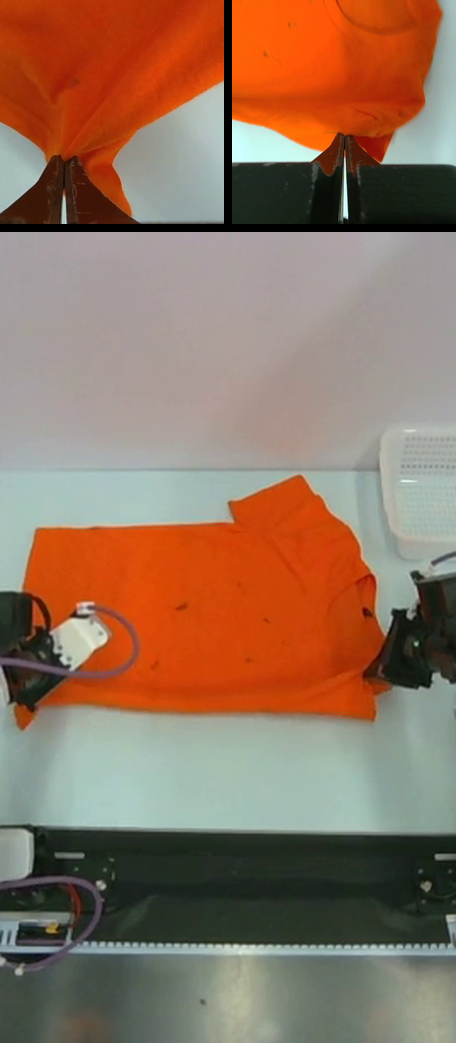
How far away from the viewer does the orange t-shirt near [73, 23] sit? Roughly is fine. Tell me briefly.
Answer: Its depth is about 7 inches.
what depth is the point at [159, 9] at
Roughly is fine. Tell me briefly.
Answer: I'd estimate 6 inches.
Tell me the distance between the camera and the point at [136, 104]. Roughly is fine. Tell me briefly.
Answer: It's about 6 inches away.
What's the camera depth reading for the point at [117, 75]? Roughly is fine. Tell me briefly.
Answer: Around 7 inches.
